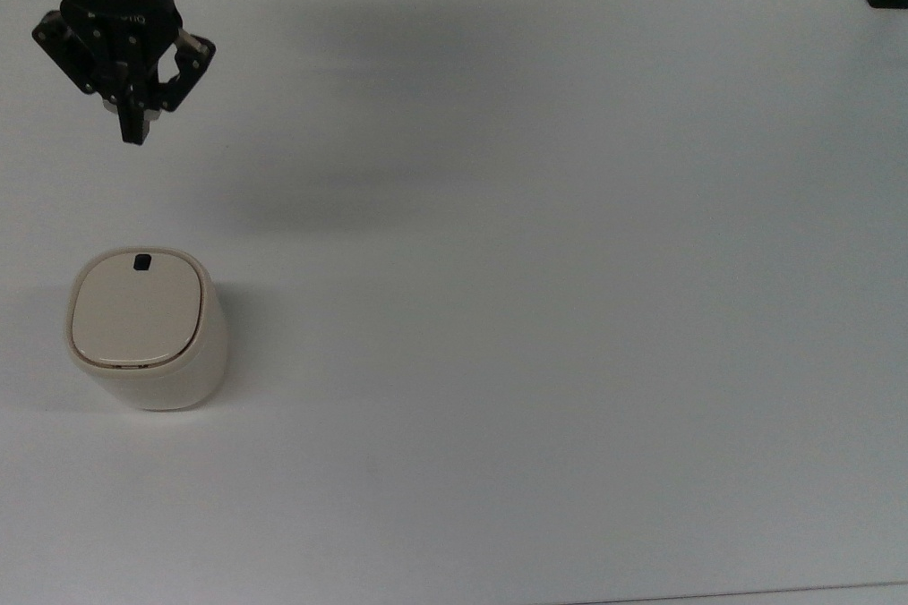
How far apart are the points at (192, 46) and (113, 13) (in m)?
0.06
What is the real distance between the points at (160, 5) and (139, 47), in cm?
3.8
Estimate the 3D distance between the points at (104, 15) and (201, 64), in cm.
7.4
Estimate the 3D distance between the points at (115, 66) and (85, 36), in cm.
3.0
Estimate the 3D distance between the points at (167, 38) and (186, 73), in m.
0.03
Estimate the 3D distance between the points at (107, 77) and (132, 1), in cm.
8.3
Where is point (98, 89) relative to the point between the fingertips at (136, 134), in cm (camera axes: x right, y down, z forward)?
-1.6, -2.7, -3.8
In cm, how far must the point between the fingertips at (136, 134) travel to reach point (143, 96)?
5.3
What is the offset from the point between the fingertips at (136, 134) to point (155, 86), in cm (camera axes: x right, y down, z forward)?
2.7, -3.0, -3.7
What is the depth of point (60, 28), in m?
0.58
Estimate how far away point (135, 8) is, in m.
0.53
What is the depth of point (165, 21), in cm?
55.8
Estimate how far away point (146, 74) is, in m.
0.59
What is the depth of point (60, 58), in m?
0.59
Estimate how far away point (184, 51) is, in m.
0.58
